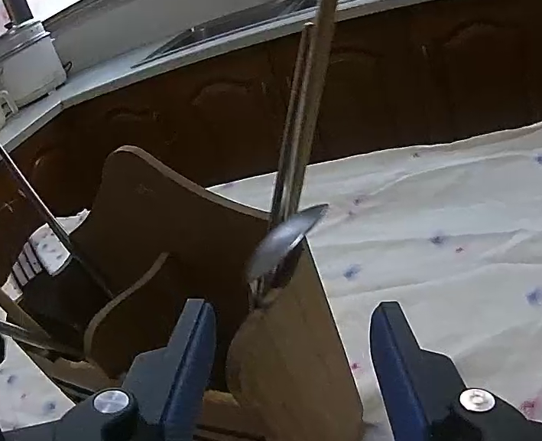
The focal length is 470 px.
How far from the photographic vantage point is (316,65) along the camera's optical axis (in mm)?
140

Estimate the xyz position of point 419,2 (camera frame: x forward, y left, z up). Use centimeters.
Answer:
(98.4, -34.8, 50.9)

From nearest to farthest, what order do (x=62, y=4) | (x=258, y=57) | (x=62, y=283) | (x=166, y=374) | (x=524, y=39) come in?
(x=166, y=374) → (x=62, y=283) → (x=524, y=39) → (x=258, y=57) → (x=62, y=4)

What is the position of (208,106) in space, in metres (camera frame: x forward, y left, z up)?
(1.266, 0.174, 0.313)

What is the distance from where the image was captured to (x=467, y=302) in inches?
11.54

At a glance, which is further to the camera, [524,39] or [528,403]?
[524,39]

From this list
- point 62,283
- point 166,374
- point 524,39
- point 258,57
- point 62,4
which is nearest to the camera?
point 166,374

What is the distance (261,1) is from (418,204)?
1460mm

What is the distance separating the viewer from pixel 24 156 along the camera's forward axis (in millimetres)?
1243

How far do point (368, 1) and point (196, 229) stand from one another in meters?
1.017

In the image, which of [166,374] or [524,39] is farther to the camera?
[524,39]

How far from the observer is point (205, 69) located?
47.43 inches

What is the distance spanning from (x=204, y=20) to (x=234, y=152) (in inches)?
27.89

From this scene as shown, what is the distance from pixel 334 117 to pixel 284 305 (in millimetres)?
1092

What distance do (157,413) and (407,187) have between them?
368 mm

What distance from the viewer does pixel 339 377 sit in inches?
8.31

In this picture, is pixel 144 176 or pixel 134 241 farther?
pixel 134 241

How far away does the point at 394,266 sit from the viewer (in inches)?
13.69

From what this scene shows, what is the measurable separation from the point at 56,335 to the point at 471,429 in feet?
0.687

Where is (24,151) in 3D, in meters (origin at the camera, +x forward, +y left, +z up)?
(1.246, 0.731, 0.194)

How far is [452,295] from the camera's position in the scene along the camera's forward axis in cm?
30.3

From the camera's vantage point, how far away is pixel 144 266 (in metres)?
0.230

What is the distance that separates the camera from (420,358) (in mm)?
93
